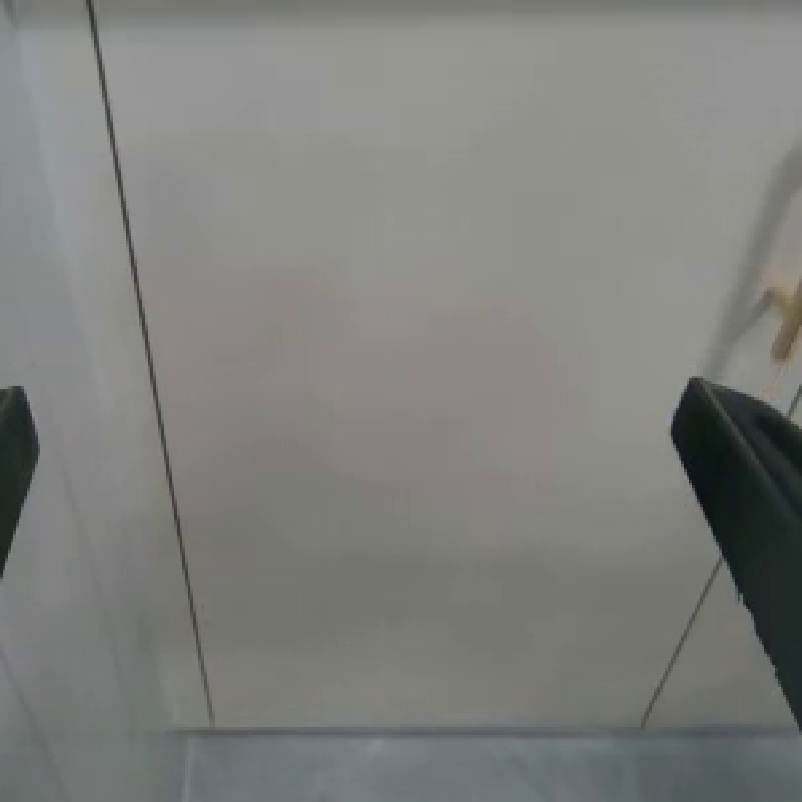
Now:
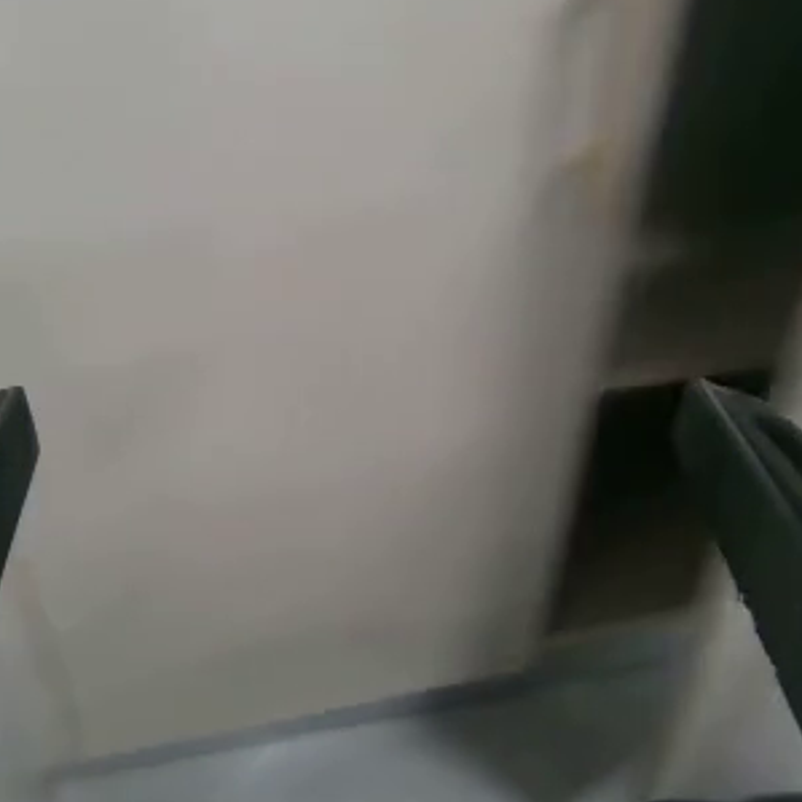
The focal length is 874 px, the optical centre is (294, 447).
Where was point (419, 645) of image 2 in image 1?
[541, 688]
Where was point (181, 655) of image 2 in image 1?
[319, 661]
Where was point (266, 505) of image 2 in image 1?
[423, 554]
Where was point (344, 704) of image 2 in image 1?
[460, 724]
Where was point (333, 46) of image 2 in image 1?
[564, 191]
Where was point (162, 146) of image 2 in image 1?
[388, 259]
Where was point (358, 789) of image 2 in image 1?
[458, 799]
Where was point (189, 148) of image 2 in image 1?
[412, 264]
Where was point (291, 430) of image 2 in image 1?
[458, 498]
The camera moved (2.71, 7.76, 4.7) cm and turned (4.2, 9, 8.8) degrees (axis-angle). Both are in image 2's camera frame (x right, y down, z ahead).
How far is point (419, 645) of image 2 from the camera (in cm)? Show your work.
Match in image 1: (541, 688)
Lens distortion: small
Corrected for the turn = (541, 688) rotated by (-4.2, -9, -8.8) degrees = (440, 719)
Disparity in y = 719 - 645 = 74 px
Pixels from centre = 719 - 447 = 272 px
Depth = (focal length * move down - pixels from centre * move ahead) / disparity = (874 * 7.76 - 272 * 4.7) / 74 = (6782.24 - 1278.4) / 74 = 5503.84 / 74 = 74.4 cm
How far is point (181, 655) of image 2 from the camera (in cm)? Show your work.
Match in image 1: (319, 661)
Lens distortion: small
Corrected for the turn = (319, 661) rotated by (-4.2, -9, -8.8) degrees = (219, 736)
Disparity in y = 736 - 655 = 81 px
Pixels from centre = 736 - 447 = 289 px
Depth = (focal length * move down - pixels from centre * move ahead) / disparity = (874 * 7.76 - 289 * 4.7) / 81 = (6782.24 - 1358.3) / 81 = 5423.94 / 81 = 67.0 cm
